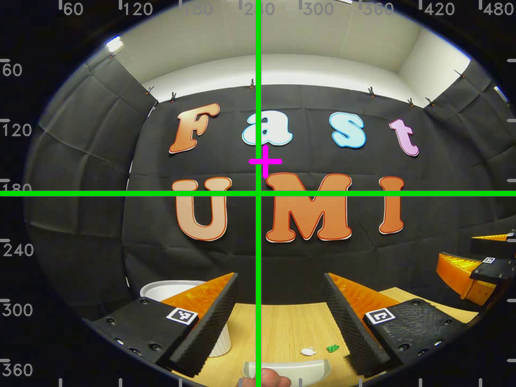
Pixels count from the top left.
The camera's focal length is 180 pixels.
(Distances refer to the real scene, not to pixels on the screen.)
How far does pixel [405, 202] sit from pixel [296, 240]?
23.9 inches
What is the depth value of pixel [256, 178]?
28.4 inches
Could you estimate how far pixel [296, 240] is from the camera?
26.3 inches
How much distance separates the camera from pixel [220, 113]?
31.3 inches
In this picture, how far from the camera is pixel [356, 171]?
26.7 inches
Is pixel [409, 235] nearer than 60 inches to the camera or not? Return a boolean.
true
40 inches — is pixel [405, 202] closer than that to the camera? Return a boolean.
true
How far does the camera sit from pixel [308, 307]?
23.1 inches
